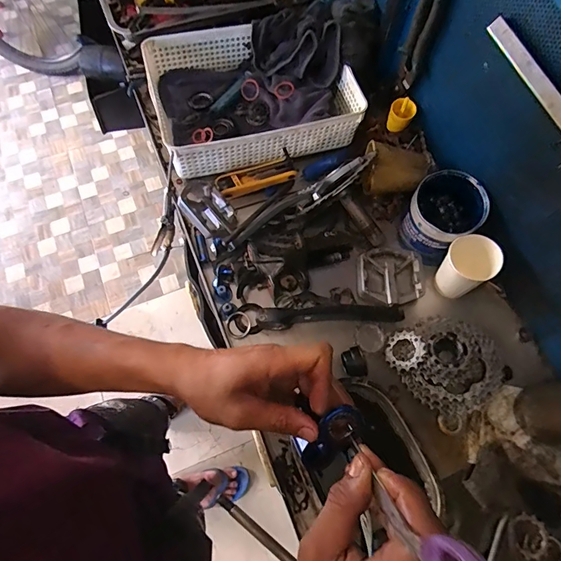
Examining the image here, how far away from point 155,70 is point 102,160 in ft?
3.666

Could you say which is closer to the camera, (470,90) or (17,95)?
(470,90)

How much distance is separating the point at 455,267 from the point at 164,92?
1.878 feet

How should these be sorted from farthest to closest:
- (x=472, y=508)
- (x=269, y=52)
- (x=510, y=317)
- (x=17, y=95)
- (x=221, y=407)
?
1. (x=17, y=95)
2. (x=269, y=52)
3. (x=510, y=317)
4. (x=472, y=508)
5. (x=221, y=407)

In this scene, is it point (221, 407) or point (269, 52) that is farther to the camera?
point (269, 52)

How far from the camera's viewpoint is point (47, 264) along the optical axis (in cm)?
151.9

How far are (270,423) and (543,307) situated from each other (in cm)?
45.9

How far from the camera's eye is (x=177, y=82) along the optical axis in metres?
0.714

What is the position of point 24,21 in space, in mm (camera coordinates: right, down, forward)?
(-1304, -1321, 2006)

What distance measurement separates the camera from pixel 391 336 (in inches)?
22.75

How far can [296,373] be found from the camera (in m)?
0.311

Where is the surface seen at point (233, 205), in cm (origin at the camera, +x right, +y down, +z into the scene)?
(-7.9, -12.8, 66.5)

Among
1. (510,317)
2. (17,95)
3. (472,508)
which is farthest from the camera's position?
(17,95)

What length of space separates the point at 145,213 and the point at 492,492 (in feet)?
4.737

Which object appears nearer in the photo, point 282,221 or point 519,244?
point 519,244

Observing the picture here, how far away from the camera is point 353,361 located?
53.5cm

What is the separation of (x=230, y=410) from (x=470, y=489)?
0.374 meters

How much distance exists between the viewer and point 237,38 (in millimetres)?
696

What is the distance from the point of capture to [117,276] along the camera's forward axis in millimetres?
1504

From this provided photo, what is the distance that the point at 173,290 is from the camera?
1519mm

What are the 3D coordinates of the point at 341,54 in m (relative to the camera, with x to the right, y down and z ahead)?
(0.101, -0.371, 0.644)

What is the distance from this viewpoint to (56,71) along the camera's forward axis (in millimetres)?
1791

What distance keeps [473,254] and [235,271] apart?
1.106 ft
